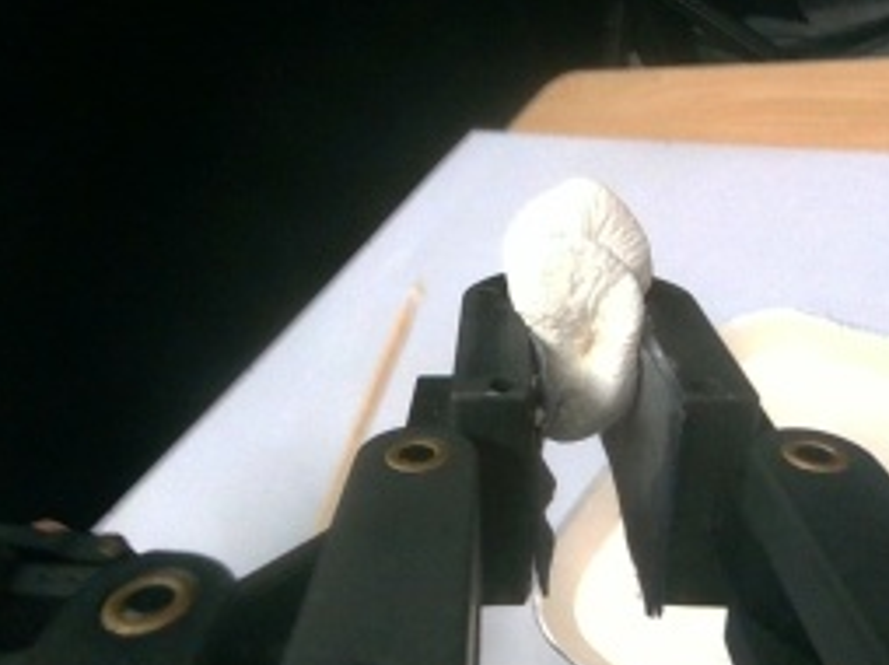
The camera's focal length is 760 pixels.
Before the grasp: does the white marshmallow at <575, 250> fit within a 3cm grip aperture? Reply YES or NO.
YES.
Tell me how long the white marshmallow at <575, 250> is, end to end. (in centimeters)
3cm.
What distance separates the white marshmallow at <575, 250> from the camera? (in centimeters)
9cm.
